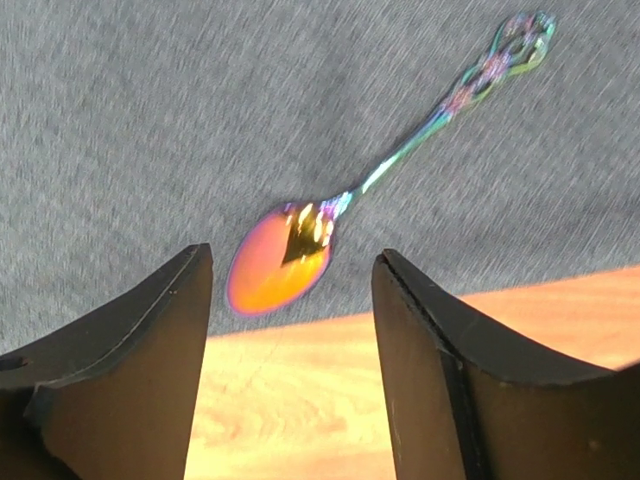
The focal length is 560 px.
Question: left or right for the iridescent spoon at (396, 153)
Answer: right

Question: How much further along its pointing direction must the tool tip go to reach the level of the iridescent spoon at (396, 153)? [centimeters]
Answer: 7.4

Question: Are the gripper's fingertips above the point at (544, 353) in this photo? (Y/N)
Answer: Y

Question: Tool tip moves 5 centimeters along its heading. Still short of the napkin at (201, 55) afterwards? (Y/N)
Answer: Y

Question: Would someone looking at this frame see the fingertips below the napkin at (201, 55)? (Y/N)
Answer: Y

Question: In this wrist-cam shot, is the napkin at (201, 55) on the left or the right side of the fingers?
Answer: left

